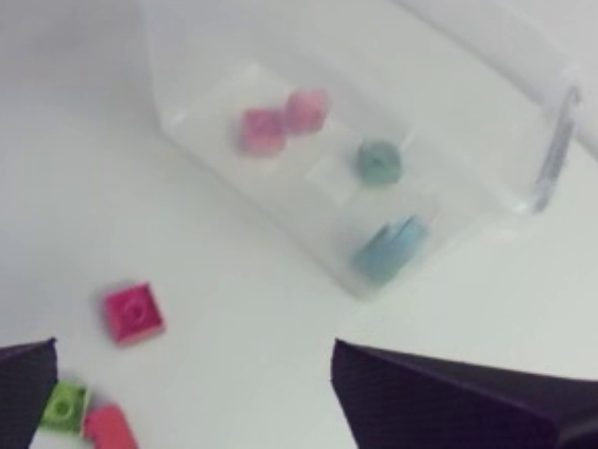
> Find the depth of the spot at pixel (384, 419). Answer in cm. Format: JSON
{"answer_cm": 8.4}
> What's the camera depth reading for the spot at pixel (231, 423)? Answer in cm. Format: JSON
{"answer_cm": 27.6}
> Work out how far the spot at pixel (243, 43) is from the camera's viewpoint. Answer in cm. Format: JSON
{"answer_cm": 22.1}
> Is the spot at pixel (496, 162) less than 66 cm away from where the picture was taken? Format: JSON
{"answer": true}
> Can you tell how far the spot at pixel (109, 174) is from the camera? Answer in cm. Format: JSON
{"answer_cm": 34.3}
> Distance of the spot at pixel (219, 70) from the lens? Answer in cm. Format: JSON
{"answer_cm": 25.8}
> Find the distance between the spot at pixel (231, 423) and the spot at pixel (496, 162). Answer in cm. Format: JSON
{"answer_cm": 28.2}
